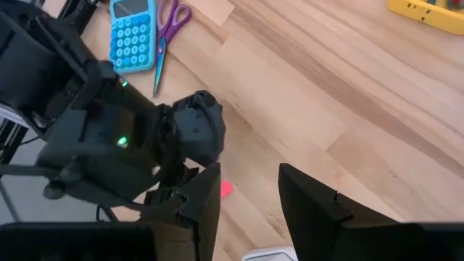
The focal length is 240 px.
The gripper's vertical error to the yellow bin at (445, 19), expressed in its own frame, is 0.081m up.
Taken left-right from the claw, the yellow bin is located 0.228m right.
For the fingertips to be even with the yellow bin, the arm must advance 0.192m.
